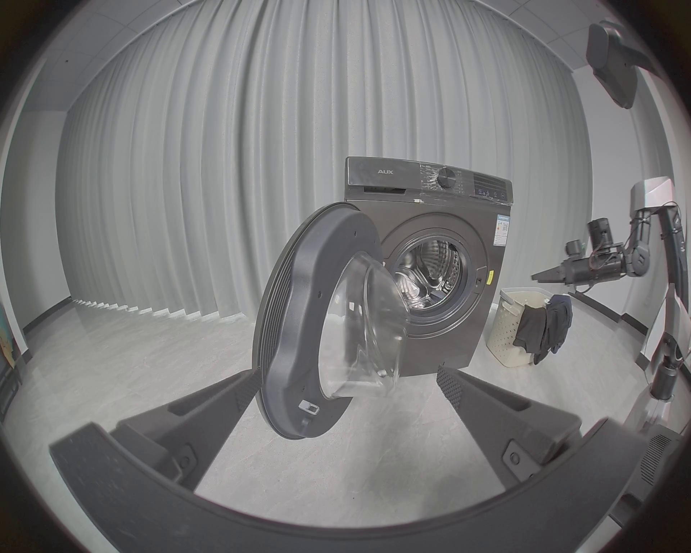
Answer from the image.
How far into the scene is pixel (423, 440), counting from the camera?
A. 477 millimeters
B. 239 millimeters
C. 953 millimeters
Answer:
A.
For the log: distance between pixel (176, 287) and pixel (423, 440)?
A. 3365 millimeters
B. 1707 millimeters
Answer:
B.
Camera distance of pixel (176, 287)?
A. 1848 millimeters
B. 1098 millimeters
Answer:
B.
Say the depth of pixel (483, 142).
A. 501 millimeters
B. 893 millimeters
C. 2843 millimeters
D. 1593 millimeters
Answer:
B.
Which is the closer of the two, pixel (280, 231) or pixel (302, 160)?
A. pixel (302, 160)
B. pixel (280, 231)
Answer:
A.
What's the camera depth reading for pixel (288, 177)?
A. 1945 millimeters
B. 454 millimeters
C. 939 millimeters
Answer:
C.
